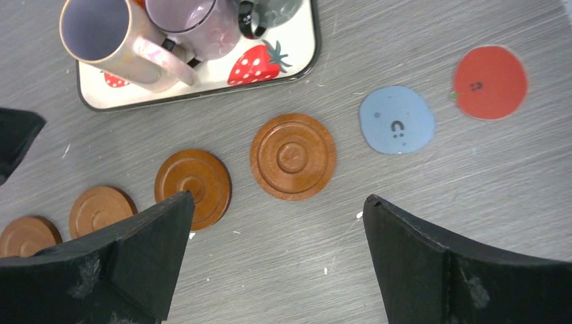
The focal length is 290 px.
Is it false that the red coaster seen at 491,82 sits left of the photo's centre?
yes
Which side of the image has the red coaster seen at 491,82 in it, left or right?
right
